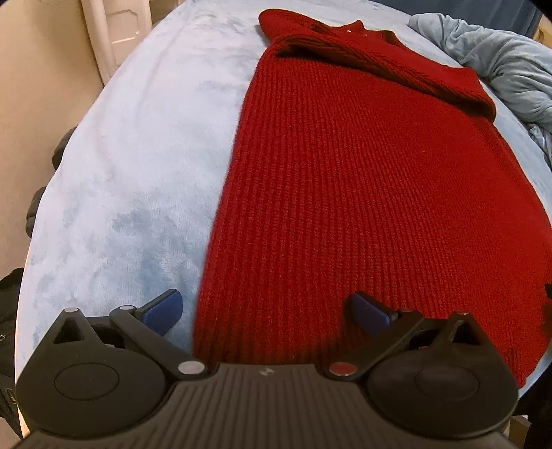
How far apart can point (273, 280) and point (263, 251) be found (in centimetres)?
1.9

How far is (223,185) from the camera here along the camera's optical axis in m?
0.177

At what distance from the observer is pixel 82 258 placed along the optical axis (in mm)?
138

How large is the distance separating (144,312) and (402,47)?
0.602 m

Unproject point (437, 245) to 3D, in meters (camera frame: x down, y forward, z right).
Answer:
(0.012, 0.178, 0.137)

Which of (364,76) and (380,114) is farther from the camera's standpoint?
(364,76)

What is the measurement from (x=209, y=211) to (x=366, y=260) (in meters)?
0.109

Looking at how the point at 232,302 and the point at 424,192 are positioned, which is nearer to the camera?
the point at 232,302

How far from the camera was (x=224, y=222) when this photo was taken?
0.161m

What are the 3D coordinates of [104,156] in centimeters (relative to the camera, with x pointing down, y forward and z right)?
(-6.4, 18.3, -14.3)

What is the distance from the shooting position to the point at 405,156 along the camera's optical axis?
222 millimetres

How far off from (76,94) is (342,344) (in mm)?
1005

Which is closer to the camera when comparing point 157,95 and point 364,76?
point 157,95

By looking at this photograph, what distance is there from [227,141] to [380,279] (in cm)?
15.7

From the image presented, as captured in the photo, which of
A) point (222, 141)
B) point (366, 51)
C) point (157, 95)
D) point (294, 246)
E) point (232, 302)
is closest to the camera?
point (232, 302)

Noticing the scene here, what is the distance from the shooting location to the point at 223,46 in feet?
0.978

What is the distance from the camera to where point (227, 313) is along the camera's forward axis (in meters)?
0.133

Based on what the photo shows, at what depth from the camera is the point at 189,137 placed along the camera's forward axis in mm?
199

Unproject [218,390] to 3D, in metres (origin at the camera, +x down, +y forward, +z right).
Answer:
(0.038, 0.052, -0.012)

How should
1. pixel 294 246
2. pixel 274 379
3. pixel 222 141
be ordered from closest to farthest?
1. pixel 274 379
2. pixel 294 246
3. pixel 222 141

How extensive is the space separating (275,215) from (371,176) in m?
0.094

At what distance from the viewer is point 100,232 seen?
14.8 centimetres

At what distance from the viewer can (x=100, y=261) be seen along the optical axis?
139mm
